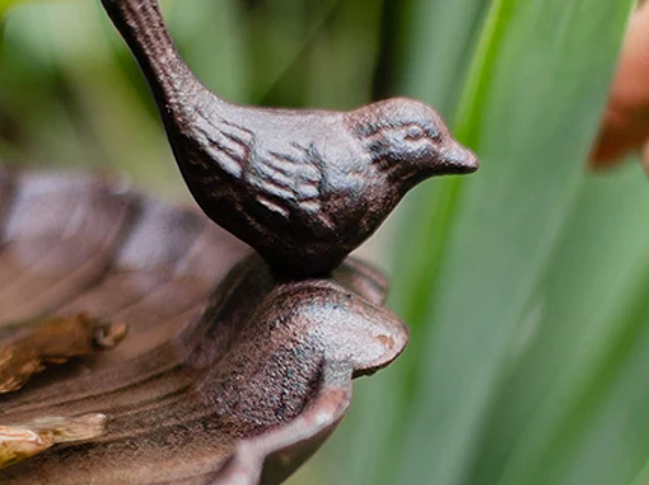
width of the cast iron bird figurine: 3 cm
